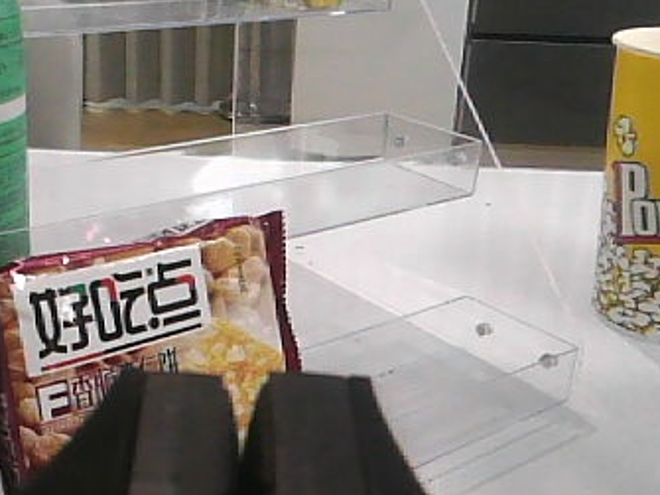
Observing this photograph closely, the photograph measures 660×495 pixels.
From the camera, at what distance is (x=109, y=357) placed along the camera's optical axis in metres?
0.355

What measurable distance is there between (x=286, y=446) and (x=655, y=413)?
0.480m

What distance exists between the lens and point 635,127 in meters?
0.579

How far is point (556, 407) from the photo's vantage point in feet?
1.753

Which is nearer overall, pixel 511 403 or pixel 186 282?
pixel 186 282

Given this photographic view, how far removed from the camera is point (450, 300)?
649mm

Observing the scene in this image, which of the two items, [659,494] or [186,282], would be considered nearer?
[186,282]

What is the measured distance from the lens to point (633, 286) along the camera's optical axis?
24.03 inches

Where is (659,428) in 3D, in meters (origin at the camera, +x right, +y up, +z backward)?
(0.169, -0.093, -0.522)

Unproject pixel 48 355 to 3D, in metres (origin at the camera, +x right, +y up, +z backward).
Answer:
(-0.101, -0.039, -0.340)

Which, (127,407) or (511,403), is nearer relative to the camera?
(127,407)

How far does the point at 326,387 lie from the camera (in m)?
0.110

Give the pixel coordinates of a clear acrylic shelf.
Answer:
(264,170)

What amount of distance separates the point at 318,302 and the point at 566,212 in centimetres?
29.6

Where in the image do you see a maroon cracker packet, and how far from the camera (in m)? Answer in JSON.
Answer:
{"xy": [136, 336], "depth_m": 0.363}

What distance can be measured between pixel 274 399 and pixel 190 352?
11.02 inches

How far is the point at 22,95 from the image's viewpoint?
365 millimetres

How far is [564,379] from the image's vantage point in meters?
0.559

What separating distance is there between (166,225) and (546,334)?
0.997 ft
